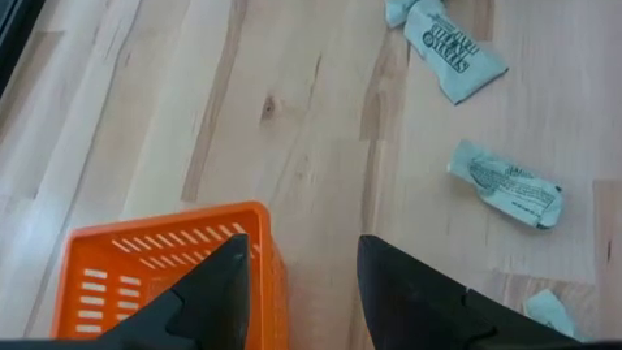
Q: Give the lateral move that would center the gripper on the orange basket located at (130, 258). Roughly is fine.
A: left by 9 centimeters
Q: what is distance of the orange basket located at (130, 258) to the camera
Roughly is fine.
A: approximately 23 centimeters
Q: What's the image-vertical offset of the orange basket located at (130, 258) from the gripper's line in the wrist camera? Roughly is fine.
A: down by 7 centimeters
